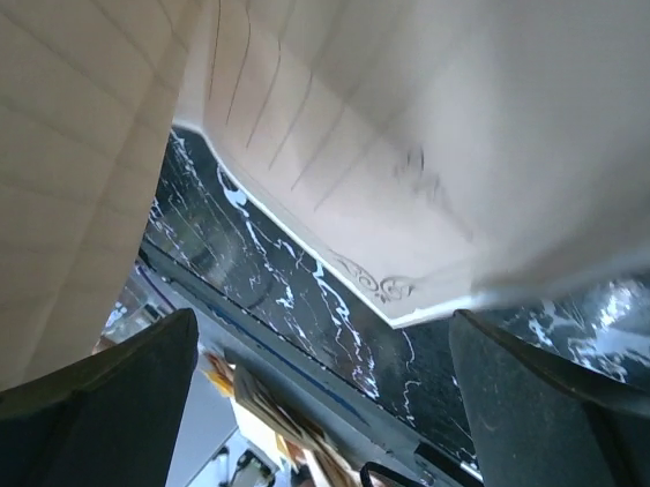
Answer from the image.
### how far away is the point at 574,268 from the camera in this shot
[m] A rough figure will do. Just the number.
0.11

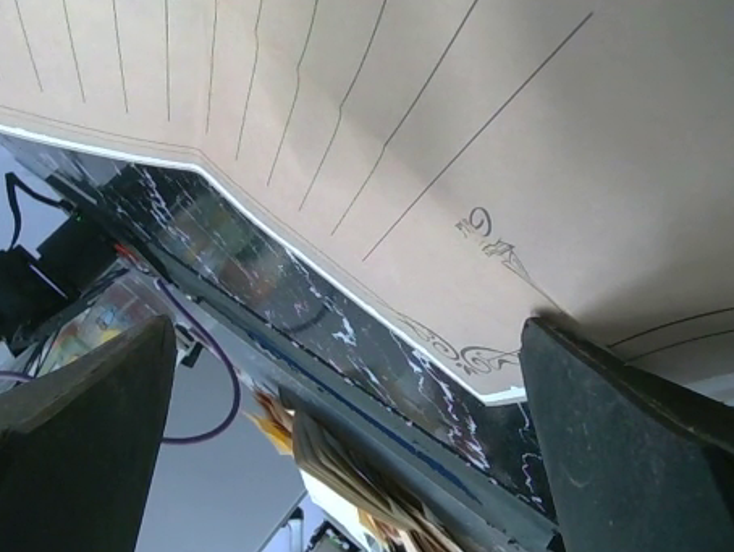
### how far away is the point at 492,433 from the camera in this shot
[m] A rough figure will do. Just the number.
0.26

